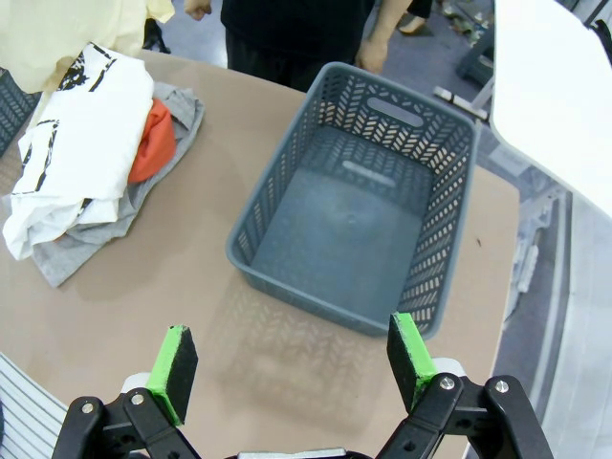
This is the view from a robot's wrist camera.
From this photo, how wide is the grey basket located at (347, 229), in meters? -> 0.220 meters
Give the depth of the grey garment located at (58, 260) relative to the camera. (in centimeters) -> 40.0 centimeters
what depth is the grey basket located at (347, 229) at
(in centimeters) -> 47.2 centimeters
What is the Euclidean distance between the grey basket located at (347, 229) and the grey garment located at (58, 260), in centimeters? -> 41.2 centimeters
